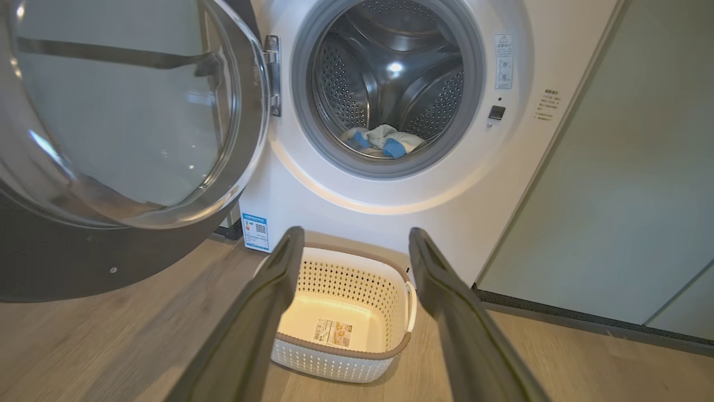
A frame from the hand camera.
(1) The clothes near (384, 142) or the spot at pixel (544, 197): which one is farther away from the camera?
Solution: The clothes near (384, 142) is the farther one.
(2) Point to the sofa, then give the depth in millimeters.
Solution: I don't see any sofa in this image.
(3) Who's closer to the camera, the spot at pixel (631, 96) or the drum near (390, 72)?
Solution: Should be the spot at pixel (631, 96).
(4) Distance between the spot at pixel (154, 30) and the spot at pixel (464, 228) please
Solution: 585mm or so.
